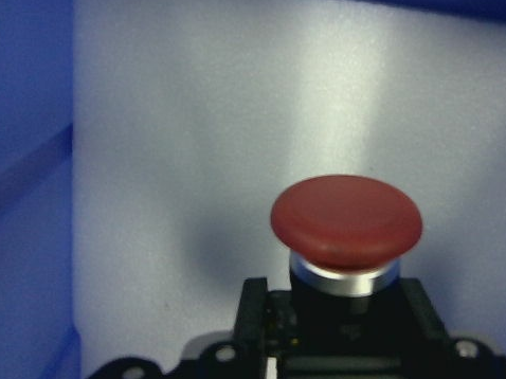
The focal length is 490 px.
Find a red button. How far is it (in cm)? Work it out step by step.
Position in the image: (346, 221)
Edge pixels: (271, 222), (421, 222)
Size in the image = 421 - 271 = 150 px
True size: about 4.1 cm
Distance = focal length * true size / size in the image = 490 * 4.1 / 150 = 13.4 cm
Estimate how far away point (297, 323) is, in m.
0.13
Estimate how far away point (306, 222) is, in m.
0.13
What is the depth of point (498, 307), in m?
0.19
